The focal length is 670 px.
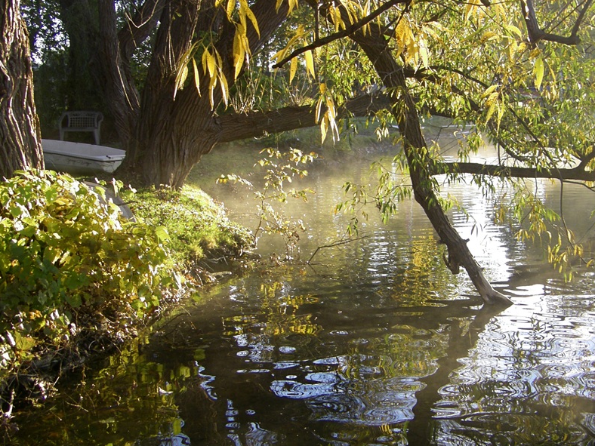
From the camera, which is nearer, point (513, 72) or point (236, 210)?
point (513, 72)

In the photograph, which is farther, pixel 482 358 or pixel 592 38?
pixel 592 38

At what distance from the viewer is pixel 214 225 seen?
34.8 feet

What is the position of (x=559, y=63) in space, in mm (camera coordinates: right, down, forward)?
(2464, -1505, 6182)

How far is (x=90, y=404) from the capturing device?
17.2ft

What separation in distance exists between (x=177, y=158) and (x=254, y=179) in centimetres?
935

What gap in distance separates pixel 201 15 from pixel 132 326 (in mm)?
6452

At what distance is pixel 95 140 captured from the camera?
18.6 meters

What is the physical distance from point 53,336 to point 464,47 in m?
4.39

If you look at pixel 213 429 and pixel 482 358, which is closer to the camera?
pixel 213 429

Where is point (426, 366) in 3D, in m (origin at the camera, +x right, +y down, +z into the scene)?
(1.14, 1.27, 5.88)

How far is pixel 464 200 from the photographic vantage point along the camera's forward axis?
17.8 metres

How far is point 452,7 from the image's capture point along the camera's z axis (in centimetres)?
599

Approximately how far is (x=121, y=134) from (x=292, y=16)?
282 inches

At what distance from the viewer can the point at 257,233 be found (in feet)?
40.9

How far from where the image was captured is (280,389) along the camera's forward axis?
5449mm

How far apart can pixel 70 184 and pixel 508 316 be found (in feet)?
15.6

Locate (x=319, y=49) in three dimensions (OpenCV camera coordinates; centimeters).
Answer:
(20, -161, 628)

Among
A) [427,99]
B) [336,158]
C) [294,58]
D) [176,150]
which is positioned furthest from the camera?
[336,158]

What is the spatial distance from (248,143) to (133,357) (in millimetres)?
17156

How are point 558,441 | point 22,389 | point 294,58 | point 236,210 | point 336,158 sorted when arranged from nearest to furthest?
point 294,58 < point 558,441 < point 22,389 < point 236,210 < point 336,158

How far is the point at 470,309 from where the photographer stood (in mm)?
7751

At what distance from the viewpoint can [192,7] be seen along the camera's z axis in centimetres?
1104
